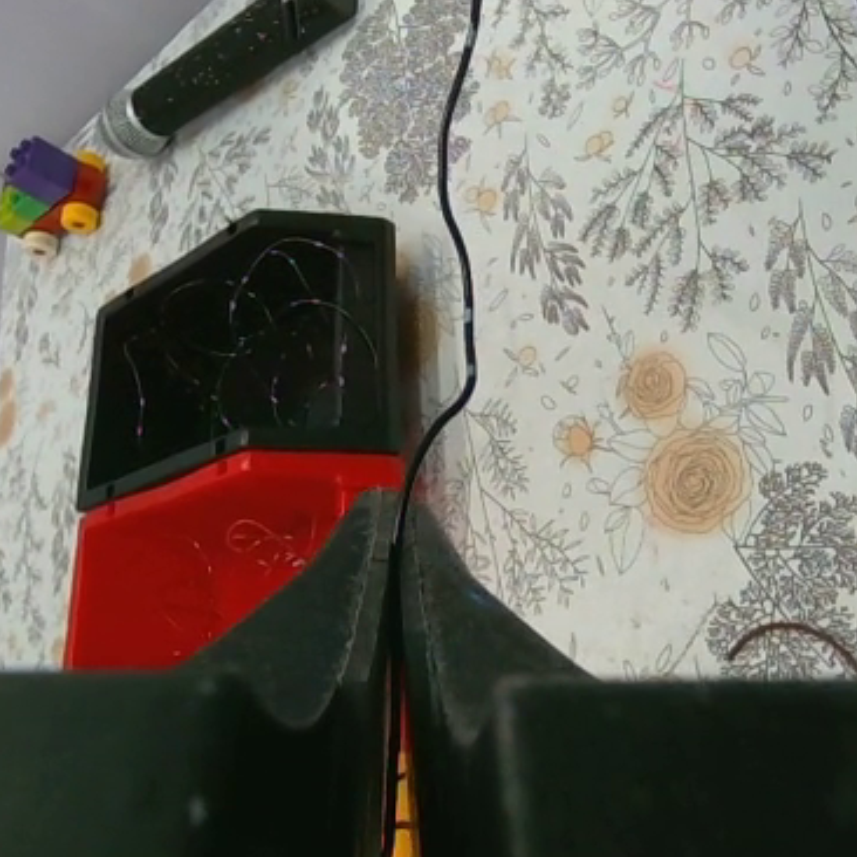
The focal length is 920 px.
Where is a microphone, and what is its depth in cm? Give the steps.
Pixel: (249, 45)
Edges: (210, 35), (245, 86)
Size in the image = sqrt((245 - 210)^2 + (86 - 35)^2) = 62 px
Physical size ≈ 3.8 cm
Distance from the camera = focal length * physical size / size in the image = 920 * 3.8 / 62 = 56.4 cm
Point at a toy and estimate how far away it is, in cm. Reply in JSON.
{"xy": [52, 197], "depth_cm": 72.2}
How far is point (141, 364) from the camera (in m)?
0.520
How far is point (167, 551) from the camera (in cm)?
48.9
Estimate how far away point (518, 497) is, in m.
0.387
